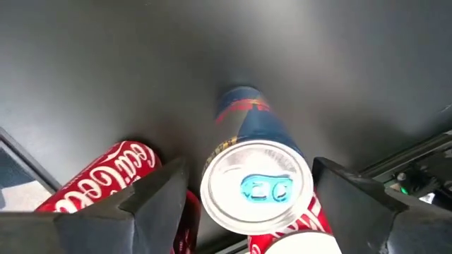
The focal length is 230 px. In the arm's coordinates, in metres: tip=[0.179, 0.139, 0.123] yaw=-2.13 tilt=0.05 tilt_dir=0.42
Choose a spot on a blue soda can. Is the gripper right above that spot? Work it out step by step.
Blue soda can: at (258, 186)
Spot straight below the gripper: (251, 166)
Error right in the picture ≈ 0.003 m
Error up in the picture ≈ -0.007 m
Picture right, in the arm's axes = (cos(yaw), sin(yaw)) = (cos(-2.13), sin(-2.13)) = (-0.531, -0.848)
Picture up, in the arm's axes = (-sin(yaw), cos(yaw)) = (0.848, -0.531)
Move = error right × picture right + error up × picture up = 0.003 × (-0.531, -0.848) + (-0.007) × (0.848, -0.531) = (-0.008, 0.001) m
New position = tip + move = (0.179, 0.139) + (-0.008, 0.001) = (0.171, 0.140) m
Distance to move = √((-0.008)² + 0.001²) = 0.008 m
Lined up (within 0.02 m)? 0.008 < 0.02, so yes
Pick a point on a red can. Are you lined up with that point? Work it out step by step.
Red can: at (129, 161)
Spot straight below the gripper: (251, 166)
Error right in the picture ≈ -0.100 m
Error up in the picture ≈ -0.040 m (as if seen from straight overhead; perspective puts the point's pixel above the landing spot)
Picture right, in the arm's axes = (cos(yaw), sin(yaw)) = (cos(-2.13), sin(-2.13)) = (-0.531, -0.848)
Picture up, in the arm's axes = (-sin(yaw), cos(yaw)) = (0.848, -0.531)
Move = error right × picture right + error up × picture up = -0.100 × (-0.531, -0.848) + (-0.040) × (0.848, -0.531) = (0.019, 0.106) m
New position = tip + move = (0.179, 0.139) + (0.019, 0.106) = (0.198, 0.245) m
Distance to move = √(0.019² + 0.106²) = 0.108 m
Lined up (within 0.02 m)? 0.108 ≥ 0.02, so no
